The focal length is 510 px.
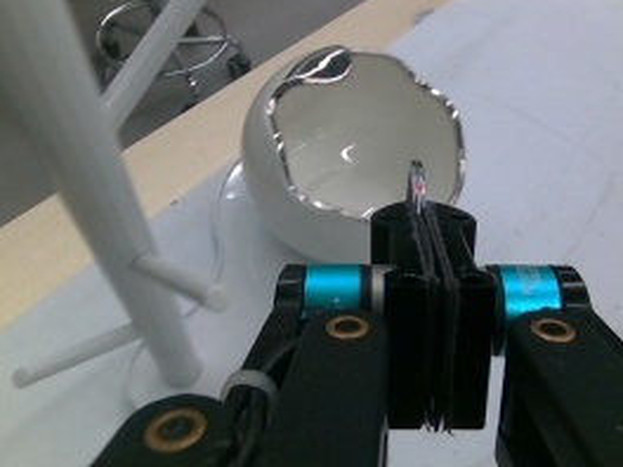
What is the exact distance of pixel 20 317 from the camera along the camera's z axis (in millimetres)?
317

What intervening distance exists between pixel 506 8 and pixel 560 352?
0.588 metres

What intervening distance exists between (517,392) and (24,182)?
1.305 m

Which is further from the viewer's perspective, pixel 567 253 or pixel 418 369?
pixel 567 253

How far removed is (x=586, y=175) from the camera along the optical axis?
408 millimetres

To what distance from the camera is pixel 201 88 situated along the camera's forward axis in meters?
1.409

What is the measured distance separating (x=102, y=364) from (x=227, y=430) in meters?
0.271

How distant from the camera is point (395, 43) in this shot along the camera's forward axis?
0.497 m

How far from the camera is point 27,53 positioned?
4.62 inches

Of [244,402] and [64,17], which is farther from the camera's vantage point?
[64,17]

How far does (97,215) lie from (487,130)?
359 millimetres

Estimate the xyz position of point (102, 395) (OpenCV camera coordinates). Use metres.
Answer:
(-0.111, 0.087, 0.291)

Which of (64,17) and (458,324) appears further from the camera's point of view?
(64,17)

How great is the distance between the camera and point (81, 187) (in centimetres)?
14.8

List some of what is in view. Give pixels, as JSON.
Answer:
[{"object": "thin ring", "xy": [416, 182]}]

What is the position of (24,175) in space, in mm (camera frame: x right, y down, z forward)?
(-628, -129, 1202)

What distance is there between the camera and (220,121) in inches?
17.42

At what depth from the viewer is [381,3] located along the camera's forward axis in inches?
22.60
